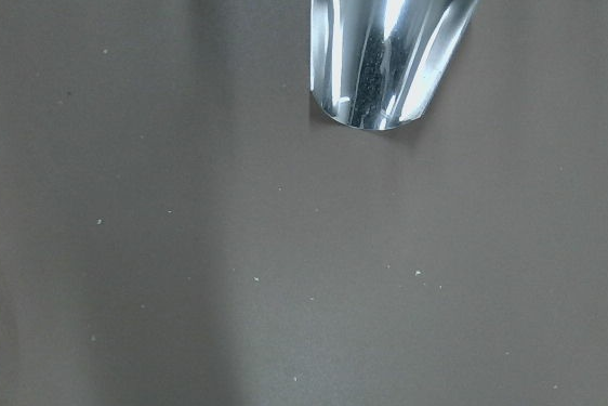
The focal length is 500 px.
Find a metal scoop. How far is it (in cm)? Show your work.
Position in the image: (395, 38)
Opposite edges: (311, 43), (459, 43)
Apparent size = 459 - 311 = 148 px
Actual size ≈ 8.6 cm
Distance from the camera = focal length * actual size / apparent size = 500 * 8.6 / 148 = 29.1 cm
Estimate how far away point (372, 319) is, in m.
0.32
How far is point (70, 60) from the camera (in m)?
0.30
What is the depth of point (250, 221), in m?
0.31
